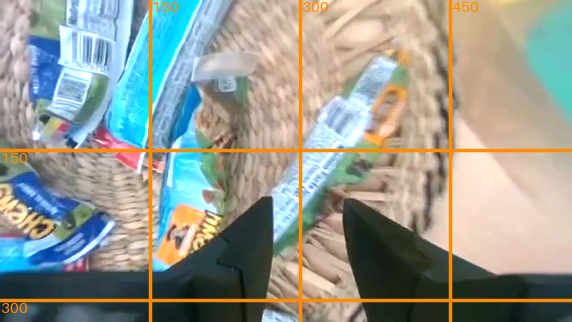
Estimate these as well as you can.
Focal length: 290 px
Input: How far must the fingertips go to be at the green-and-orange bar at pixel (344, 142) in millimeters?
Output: 56
